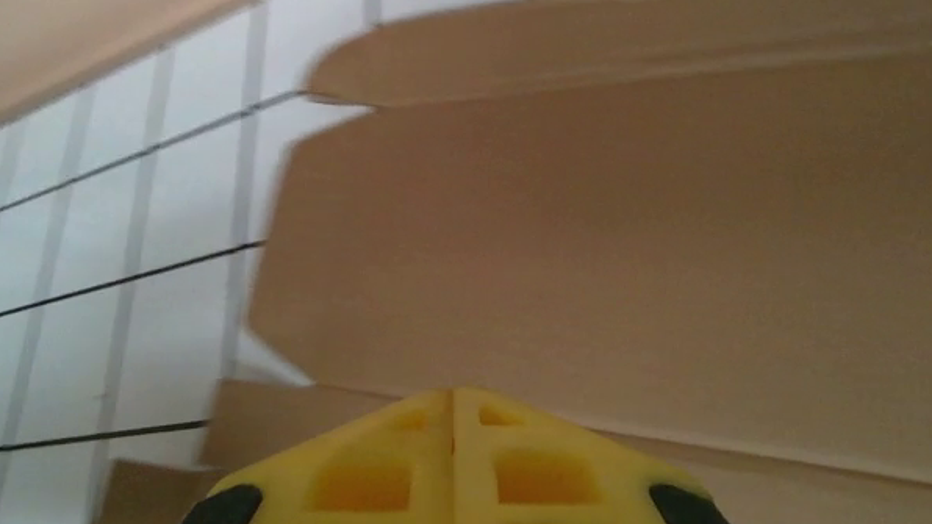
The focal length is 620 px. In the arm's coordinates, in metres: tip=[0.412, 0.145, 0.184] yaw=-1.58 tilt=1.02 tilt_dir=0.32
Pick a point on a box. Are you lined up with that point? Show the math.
Box: pixel (640, 210)
Where the gripper would land if it went straight down: (671, 471)
Error right in the image ≈ 0.006 m (as if seen from straight overhead; perspective puts the point's pixel left of the landing spot)
Error up in the image ≈ 0.103 m
Image right, in the arm's axes = (cos(yaw), sin(yaw)) = (cos(-1.58), sin(-1.58)) = (-0.009, -1.000)
Image up, in the arm's axes = (-sin(yaw), cos(yaw)) = (1.000, -0.009)
Move = error right * image right + error up * image up = 0.006 * (-0.009, -1.000) + 0.103 * (1.000, -0.009) = (0.103, -0.007) m
Target = tip + move = (0.412, 0.145) + (0.103, -0.007) = (0.515, 0.138) m
Distance to move = sqrt(0.103^2 + (-0.007)^2) = 0.103 m
Lined up (within 0.02 m)? 0.103 >= 0.02, so no
